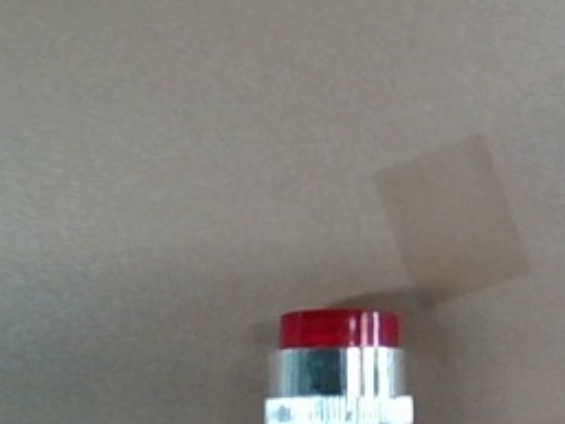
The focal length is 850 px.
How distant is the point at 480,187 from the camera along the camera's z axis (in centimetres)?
16.8

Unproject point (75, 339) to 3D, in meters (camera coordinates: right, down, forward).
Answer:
(-0.042, 0.027, 0.182)

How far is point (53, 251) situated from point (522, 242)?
9.6 cm

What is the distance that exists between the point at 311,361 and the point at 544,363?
51 mm

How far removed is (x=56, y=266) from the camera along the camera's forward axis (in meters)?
0.182

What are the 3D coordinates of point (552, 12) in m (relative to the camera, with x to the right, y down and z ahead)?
(0.053, -0.039, 0.165)

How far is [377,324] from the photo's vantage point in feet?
0.494

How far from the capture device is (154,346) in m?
0.179

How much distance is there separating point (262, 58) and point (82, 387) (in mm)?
78

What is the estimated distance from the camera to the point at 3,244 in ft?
0.603

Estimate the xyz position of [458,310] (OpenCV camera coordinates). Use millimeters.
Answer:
(36, 20, 169)

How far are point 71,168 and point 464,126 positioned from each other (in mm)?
80

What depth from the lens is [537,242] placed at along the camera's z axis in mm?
166

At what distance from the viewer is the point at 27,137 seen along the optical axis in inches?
7.18

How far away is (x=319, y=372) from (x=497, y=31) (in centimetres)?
7.6

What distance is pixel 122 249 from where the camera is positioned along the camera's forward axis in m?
0.180

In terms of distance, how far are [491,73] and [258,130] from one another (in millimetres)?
48

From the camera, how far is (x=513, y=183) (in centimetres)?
16.7
